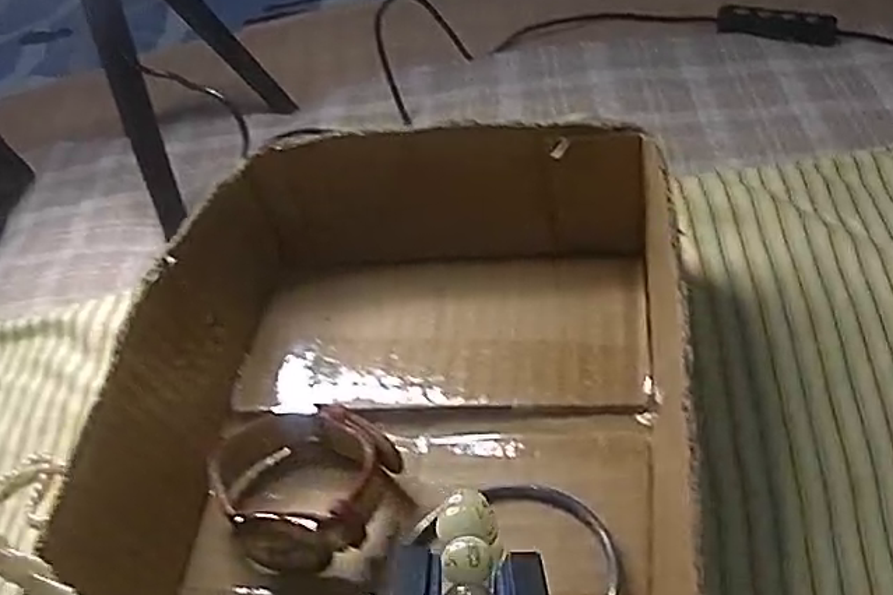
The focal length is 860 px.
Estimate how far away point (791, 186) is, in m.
0.34
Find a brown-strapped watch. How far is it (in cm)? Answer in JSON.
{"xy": [270, 538], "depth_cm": 25.6}
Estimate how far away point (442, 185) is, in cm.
32.5
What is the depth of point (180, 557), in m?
0.27
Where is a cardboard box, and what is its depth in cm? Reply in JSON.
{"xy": [480, 287], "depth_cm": 33.4}
